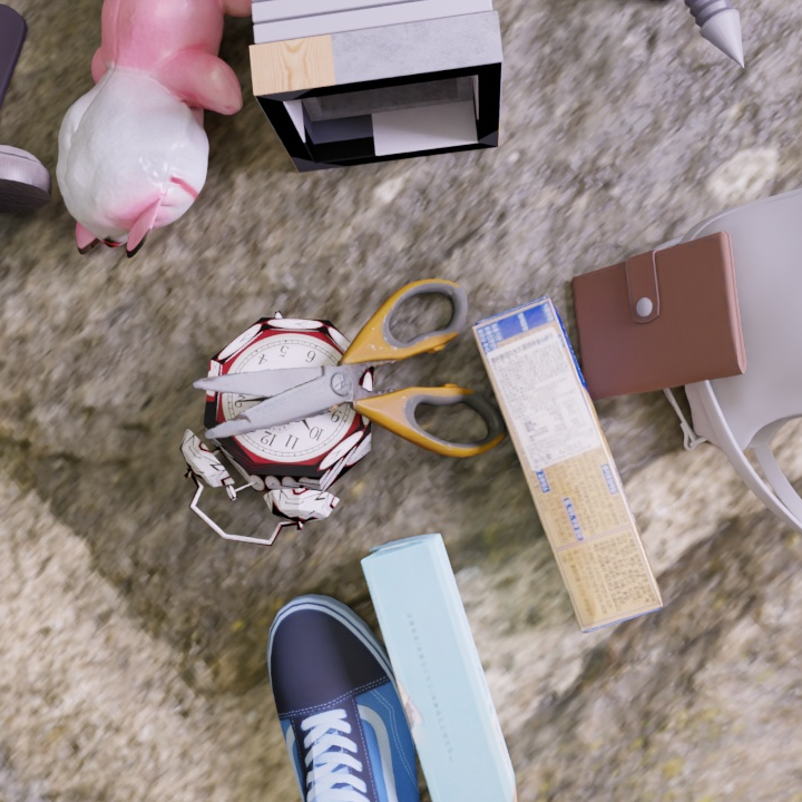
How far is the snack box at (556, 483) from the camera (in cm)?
65.8
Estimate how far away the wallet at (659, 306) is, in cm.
64.3
